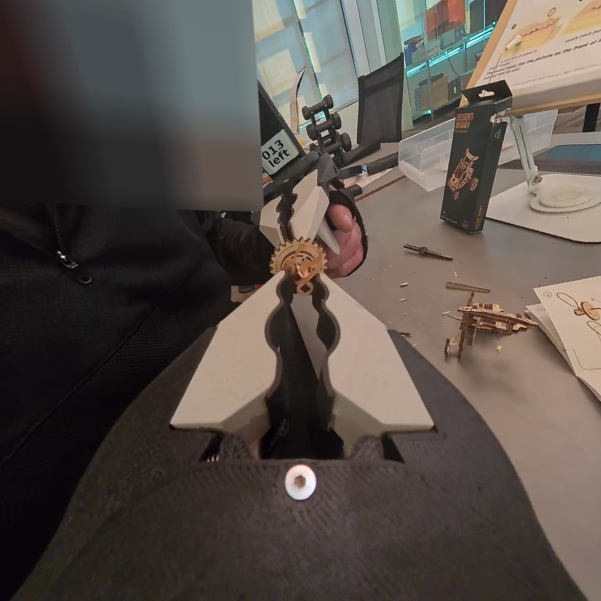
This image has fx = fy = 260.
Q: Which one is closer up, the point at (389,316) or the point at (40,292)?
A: The point at (40,292)
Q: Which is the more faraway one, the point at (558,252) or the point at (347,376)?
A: The point at (558,252)
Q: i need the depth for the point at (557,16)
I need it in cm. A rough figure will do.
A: 34 centimetres
